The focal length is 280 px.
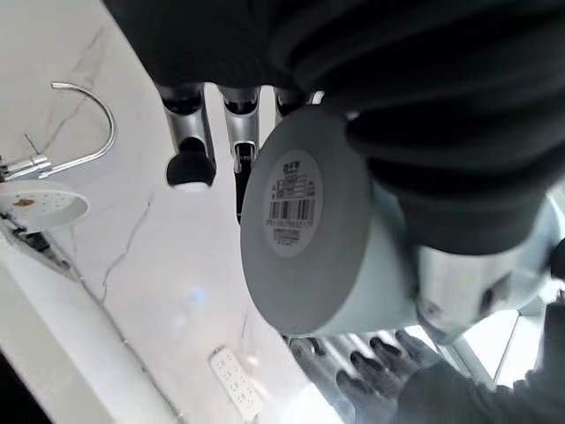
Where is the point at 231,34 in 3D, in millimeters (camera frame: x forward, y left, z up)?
(65, 13, 45)

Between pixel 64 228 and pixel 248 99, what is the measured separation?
33.63 inches

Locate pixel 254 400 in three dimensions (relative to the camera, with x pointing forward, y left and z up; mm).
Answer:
(833, 97, -523)

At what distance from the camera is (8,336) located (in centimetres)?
24.5

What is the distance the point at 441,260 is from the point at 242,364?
914 mm

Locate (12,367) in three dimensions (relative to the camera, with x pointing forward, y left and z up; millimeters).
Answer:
(242, 244, -125)

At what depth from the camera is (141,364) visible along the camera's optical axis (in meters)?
0.74

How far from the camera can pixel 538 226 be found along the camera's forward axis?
105 mm

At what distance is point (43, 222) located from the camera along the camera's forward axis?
21.25 inches

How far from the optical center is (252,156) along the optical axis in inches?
6.07

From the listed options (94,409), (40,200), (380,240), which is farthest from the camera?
(40,200)

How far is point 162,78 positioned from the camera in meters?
0.09

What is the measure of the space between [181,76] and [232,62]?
2.1 centimetres

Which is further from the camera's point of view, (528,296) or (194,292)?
(194,292)

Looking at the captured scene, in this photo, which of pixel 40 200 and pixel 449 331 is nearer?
pixel 449 331

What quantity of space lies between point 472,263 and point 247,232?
0.292 feet

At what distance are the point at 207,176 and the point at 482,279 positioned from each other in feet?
0.38

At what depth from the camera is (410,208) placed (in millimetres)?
65

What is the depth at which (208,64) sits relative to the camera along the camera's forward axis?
78 millimetres

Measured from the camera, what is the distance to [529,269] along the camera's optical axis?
10.8 cm

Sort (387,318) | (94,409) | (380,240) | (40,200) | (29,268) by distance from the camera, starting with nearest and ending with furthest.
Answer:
(380,240) → (387,318) → (94,409) → (29,268) → (40,200)

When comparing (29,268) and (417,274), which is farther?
(29,268)

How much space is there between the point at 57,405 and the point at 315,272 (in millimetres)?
305
